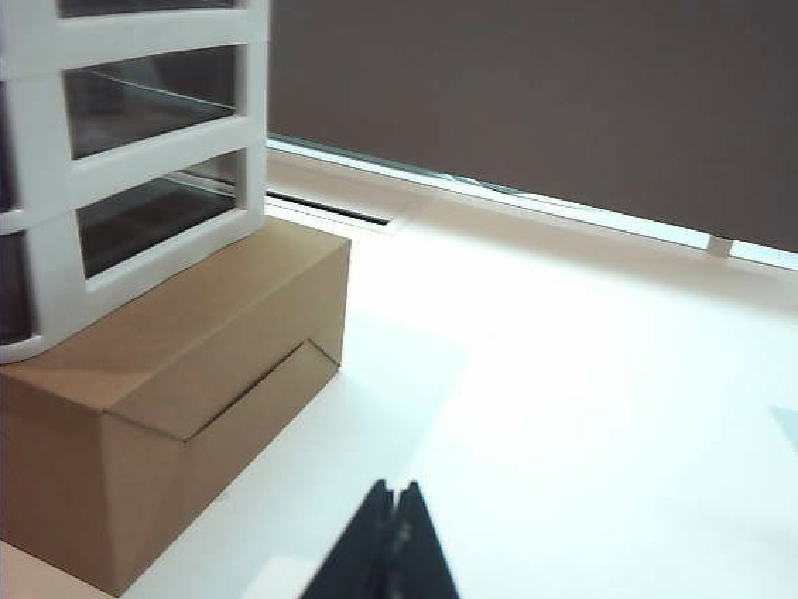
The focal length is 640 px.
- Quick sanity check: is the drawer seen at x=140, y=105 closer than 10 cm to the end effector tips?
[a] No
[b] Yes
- a
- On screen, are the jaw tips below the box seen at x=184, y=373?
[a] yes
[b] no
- a
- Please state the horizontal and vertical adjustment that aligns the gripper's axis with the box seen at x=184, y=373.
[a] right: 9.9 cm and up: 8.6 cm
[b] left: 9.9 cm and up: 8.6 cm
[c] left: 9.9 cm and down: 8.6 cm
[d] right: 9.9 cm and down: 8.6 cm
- c
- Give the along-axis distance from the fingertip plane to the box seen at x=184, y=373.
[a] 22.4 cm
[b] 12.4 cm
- b
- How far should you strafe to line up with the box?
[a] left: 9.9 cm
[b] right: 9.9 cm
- a
